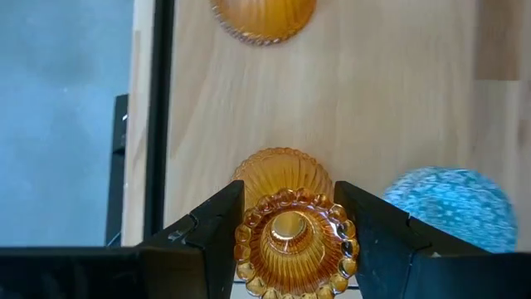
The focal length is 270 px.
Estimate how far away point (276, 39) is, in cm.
16.0
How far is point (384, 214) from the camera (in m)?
0.076
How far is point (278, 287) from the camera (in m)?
0.077
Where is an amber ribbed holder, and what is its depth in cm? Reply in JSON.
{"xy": [262, 22], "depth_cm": 15.8}
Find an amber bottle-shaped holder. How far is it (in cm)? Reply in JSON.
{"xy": [295, 248], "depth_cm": 8.4}
